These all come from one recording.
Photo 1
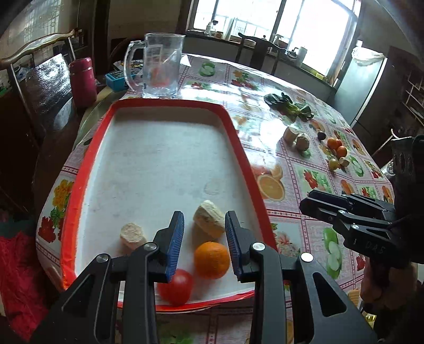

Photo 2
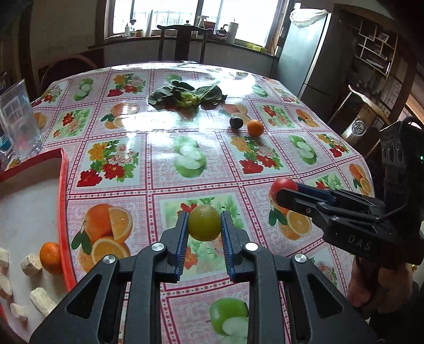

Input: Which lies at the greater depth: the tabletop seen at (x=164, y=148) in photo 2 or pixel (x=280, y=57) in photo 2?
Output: Pixel (x=280, y=57) in photo 2
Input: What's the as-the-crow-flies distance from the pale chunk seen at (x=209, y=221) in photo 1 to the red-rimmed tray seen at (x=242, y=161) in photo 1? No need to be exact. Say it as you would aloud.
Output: Eleven centimetres
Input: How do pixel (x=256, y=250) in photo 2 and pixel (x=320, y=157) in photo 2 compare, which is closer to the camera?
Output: Pixel (x=256, y=250) in photo 2
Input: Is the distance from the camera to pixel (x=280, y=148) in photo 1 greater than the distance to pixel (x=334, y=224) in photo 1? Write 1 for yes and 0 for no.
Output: 1
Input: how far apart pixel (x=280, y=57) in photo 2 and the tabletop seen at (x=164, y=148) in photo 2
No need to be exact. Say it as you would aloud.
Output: One hundred eighty-three centimetres
